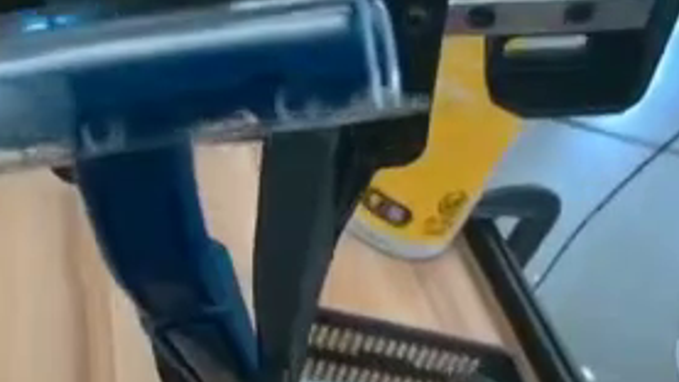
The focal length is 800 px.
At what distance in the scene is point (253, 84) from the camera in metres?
0.088

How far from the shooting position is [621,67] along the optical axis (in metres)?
0.188

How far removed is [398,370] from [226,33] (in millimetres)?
389

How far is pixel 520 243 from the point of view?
0.690 m

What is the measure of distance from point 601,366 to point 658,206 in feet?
4.023

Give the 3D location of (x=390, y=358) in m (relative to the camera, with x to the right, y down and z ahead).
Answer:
(0.029, 0.096, 0.449)

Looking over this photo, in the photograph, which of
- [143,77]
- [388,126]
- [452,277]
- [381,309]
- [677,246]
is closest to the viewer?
[143,77]

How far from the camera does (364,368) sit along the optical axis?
44.7cm

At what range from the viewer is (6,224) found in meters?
0.452

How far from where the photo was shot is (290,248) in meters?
0.124

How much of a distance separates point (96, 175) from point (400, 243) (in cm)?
49.1

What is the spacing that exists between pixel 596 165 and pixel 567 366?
2.806 m

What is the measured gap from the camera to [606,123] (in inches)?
141.99

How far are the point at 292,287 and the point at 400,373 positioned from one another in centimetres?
34.7

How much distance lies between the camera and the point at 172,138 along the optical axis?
3.53 inches

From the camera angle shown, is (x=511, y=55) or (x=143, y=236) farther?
(x=511, y=55)

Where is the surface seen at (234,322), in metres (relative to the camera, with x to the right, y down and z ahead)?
(-0.016, 0.019, 0.115)

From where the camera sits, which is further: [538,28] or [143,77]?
[538,28]

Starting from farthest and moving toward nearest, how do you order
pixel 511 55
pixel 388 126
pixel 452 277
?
pixel 452 277 → pixel 511 55 → pixel 388 126

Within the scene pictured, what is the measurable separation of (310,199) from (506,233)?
0.573m

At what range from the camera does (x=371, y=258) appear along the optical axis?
57.4 cm

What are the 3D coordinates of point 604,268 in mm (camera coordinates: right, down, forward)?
(850, 253, 2583)
